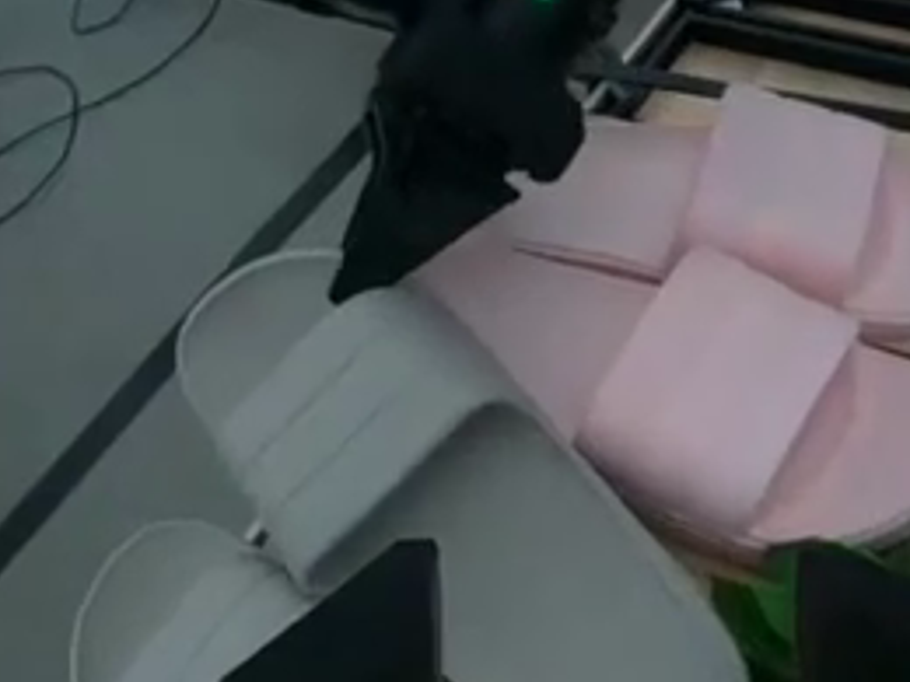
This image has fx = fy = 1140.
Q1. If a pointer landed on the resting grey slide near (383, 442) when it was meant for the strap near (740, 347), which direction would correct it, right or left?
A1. right

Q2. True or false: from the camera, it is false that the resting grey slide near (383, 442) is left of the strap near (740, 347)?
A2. false

